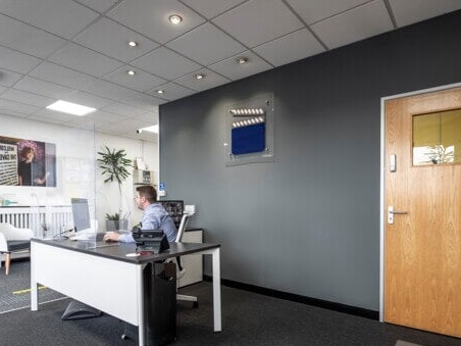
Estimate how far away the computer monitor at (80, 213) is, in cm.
300.8
